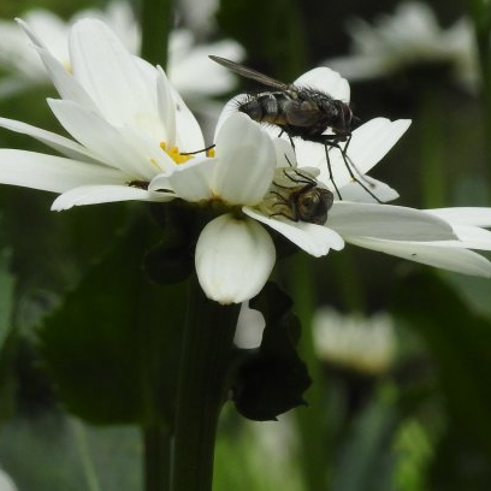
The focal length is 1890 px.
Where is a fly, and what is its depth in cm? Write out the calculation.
Pixel: (301, 116)
Opposite edges: (209, 55), (380, 200)
Size in pixels = √((380 − 209)² + (200 − 55)²) = 224 px
Actual size ≈ 2.0 cm
Depth = focal length × actual size / size in pixels = 1890 × 2.0 / 224 = 16.9 cm
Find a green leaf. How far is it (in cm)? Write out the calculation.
Pixel: (116, 341)
Opposite edges: (108, 423), (130, 228)
Size in pixels = √((130 − 108)² + (423 − 228)²) = 196 px
Actual size ≈ 1.8 cm
Depth = focal length × actual size / size in pixels = 1890 × 1.8 / 196 = 17.4 cm
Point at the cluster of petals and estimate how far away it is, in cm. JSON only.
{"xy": [220, 178], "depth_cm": 14.7}
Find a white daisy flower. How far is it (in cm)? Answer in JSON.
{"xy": [55, 40], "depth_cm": 32.2}
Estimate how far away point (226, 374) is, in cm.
15.3
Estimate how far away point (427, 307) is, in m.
0.214
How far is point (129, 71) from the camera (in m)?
0.165
